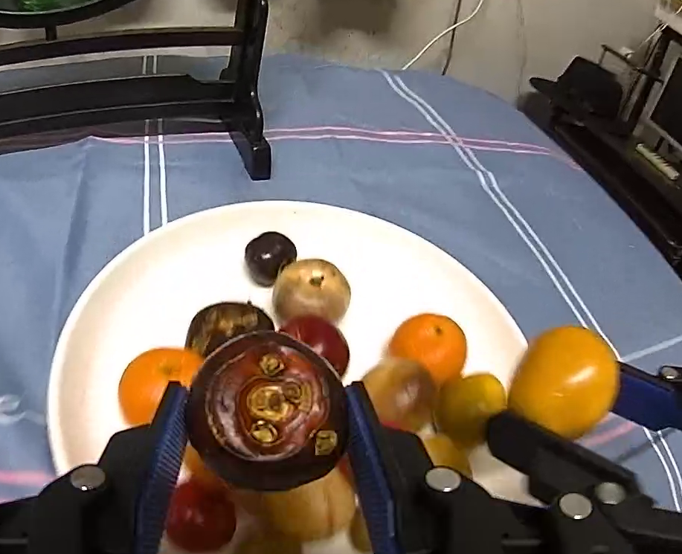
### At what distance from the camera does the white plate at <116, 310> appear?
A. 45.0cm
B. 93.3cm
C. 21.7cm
C

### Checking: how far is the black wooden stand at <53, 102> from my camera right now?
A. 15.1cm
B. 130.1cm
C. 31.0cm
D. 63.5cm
C

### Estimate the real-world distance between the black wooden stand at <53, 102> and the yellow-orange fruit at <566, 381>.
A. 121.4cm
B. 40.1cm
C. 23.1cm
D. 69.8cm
B

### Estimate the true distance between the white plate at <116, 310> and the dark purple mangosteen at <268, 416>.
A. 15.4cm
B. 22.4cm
A

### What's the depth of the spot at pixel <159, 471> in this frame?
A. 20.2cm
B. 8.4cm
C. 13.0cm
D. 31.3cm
B

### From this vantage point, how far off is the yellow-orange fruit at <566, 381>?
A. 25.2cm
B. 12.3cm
B

